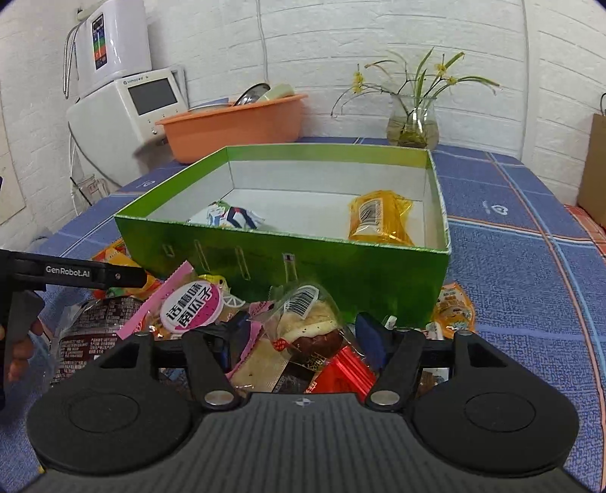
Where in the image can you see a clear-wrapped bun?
(311,326)

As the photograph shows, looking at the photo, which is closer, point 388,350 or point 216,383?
point 216,383

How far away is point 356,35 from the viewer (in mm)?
522

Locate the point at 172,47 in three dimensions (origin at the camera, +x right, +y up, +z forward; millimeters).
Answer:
(-429, 646, 676)

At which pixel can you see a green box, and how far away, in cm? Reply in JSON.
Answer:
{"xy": [303, 266], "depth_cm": 17.3}

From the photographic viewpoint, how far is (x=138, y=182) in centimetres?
55.4

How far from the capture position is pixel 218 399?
0.181 feet

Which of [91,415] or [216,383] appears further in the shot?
[216,383]

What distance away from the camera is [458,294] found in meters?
0.180

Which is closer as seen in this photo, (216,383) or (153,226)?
(216,383)

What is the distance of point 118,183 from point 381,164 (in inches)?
32.57

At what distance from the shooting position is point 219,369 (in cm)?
6.7

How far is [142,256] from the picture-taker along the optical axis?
0.236m

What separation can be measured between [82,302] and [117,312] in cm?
7.2

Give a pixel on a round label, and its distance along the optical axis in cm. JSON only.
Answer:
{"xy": [193, 307], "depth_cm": 16.2}

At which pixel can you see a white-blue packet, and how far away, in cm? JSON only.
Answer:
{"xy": [231, 218], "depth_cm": 27.3}

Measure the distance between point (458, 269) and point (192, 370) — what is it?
0.760 ft

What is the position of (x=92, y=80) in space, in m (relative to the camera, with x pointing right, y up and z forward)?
(-0.668, 0.523, 0.584)

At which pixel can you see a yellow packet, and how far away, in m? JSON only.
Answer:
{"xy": [379, 216], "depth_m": 0.218}

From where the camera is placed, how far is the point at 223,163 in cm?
38.2

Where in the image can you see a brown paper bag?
(595,167)

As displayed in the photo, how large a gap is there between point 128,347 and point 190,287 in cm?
10.6

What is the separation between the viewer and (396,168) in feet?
1.048
